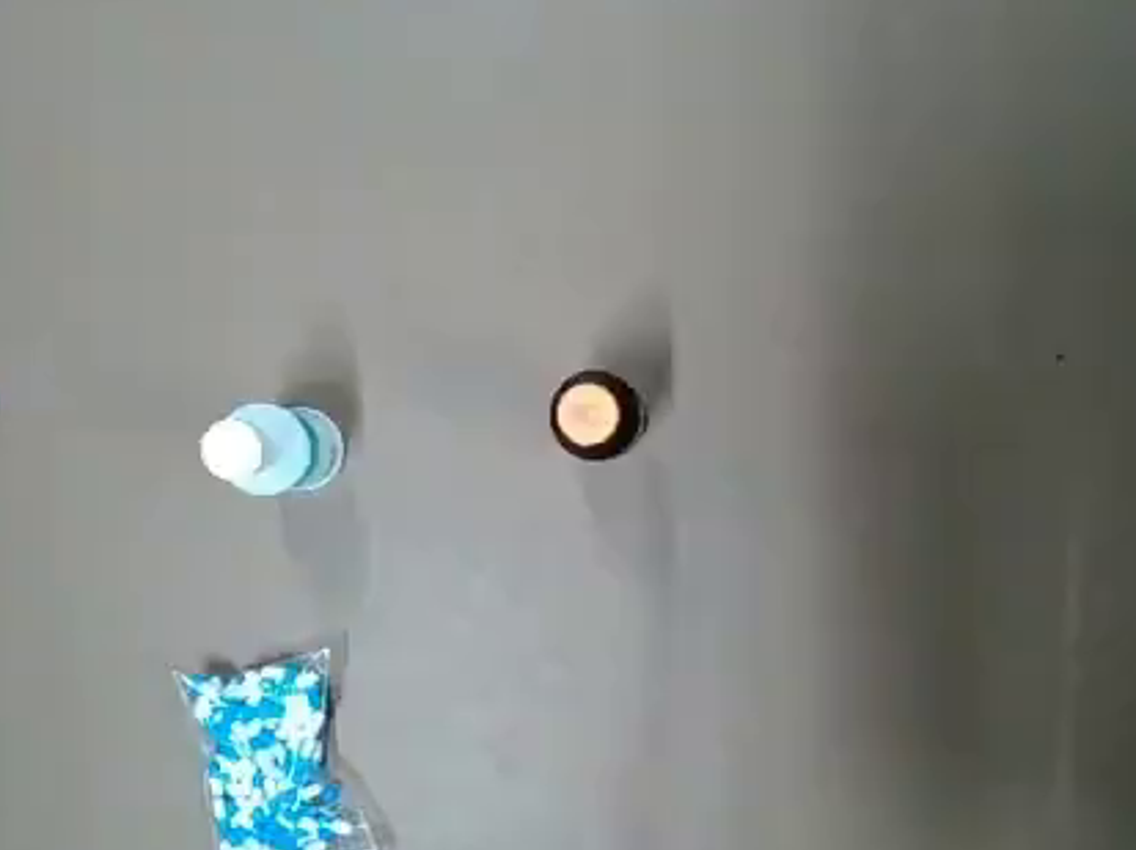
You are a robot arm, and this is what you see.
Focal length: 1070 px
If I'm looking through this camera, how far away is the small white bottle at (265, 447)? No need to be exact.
Measured from the camera, the small white bottle at (265, 447) is 51 cm away.

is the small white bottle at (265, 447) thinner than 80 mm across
Yep

